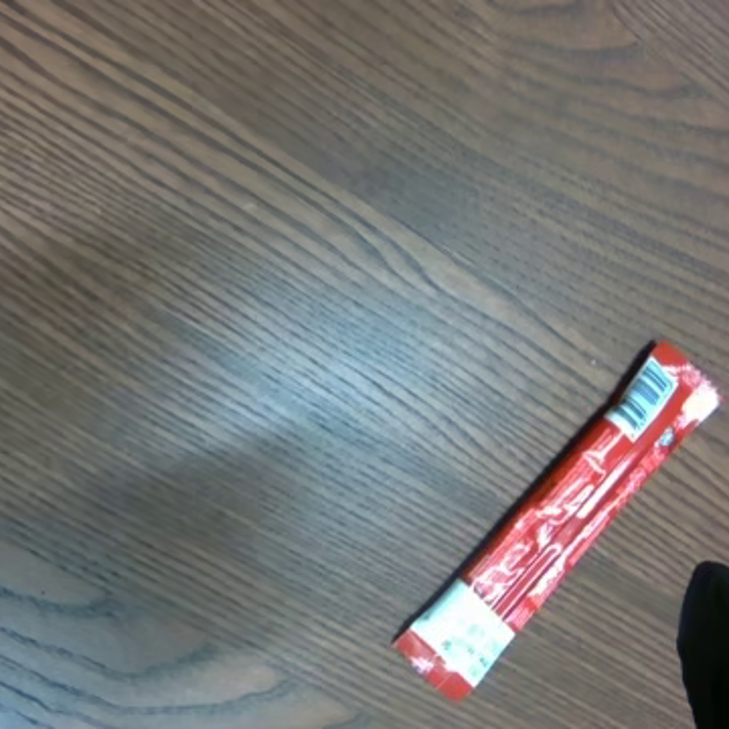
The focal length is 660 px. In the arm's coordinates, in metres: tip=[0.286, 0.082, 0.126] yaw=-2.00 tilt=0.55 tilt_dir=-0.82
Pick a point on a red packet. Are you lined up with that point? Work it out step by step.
Red packet: pixel (454, 640)
Spot straight below the gripper: (232, 482)
Gap right in the image ≈ 0.079 m
Gap up in the image ≈ -0.056 m
Image right, in the arm's axes = (cos(yaw), sin(yaw)) = (cos(-2.00), sin(-2.00)) = (-0.416, -0.909)
Image up, in the arm's axes = (-sin(yaw), cos(yaw)) = (0.909, -0.416)
Move = gap right × image right + gap up × image up = 0.079 × (-0.416, -0.909) + (-0.056) × (0.909, -0.416) = (-0.084, -0.049) m
Target = tip + move = (0.286, 0.082) + (-0.084, -0.049) = (0.202, 0.033) m
Distance to move = √((-0.084)² + (-0.049)²) = 0.097 m
Lined up (within 0.02 m)? 0.097 ≥ 0.02, so no
